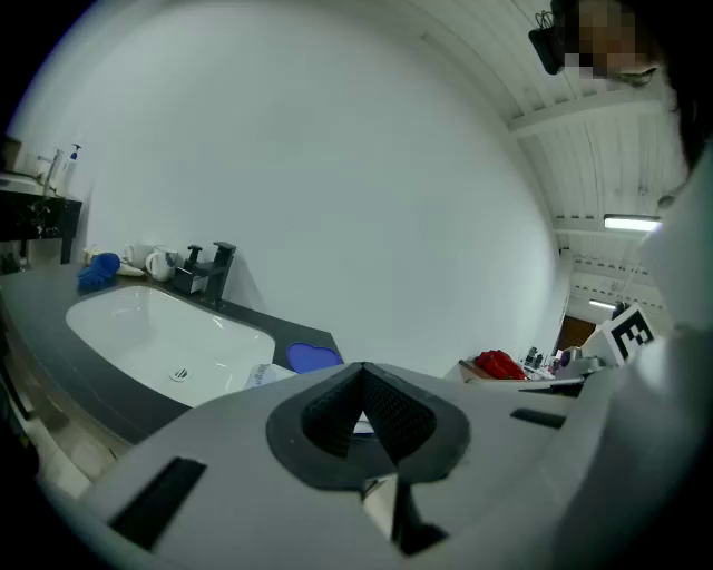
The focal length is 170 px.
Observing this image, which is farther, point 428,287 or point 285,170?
point 428,287

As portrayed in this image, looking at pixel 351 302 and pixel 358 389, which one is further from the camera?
pixel 351 302

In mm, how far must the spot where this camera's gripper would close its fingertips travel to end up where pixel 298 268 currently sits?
462

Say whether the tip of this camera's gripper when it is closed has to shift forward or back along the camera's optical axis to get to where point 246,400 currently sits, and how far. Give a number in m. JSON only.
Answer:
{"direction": "back", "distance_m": 0.053}

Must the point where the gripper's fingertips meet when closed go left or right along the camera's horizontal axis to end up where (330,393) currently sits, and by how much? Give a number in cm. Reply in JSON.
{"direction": "left", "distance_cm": 2.1}

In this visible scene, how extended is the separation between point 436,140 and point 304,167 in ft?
1.982

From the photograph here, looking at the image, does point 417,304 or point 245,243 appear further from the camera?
point 417,304

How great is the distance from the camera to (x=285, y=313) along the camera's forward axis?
1.722 ft

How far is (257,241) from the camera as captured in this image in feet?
1.496

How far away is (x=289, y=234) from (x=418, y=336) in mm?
682

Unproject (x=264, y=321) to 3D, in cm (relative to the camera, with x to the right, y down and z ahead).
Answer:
(-27.9, 11.1, 45.7)

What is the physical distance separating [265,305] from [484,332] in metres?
1.257

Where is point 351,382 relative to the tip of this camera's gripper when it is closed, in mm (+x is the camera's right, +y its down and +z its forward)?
(-12, 3, -22)

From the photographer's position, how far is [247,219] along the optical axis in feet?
1.419

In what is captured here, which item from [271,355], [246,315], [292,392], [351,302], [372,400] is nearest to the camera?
[292,392]

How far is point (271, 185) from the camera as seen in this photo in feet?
1.431

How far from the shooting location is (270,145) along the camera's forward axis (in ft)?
1.327

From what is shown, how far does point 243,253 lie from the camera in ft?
1.468

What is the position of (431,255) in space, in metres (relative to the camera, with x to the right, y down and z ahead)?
(0.311, -0.121, 0.674)

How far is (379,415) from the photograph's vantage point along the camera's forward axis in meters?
0.084

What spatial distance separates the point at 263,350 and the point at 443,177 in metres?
0.916

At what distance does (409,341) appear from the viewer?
28.56 inches

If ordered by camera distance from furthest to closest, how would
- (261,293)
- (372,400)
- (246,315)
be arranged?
(261,293)
(246,315)
(372,400)

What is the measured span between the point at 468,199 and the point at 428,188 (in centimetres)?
27.0

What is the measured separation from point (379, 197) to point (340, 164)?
0.578 ft

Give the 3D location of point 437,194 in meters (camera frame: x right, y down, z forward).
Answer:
(0.336, -0.383, 0.628)

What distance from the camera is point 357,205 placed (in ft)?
1.763
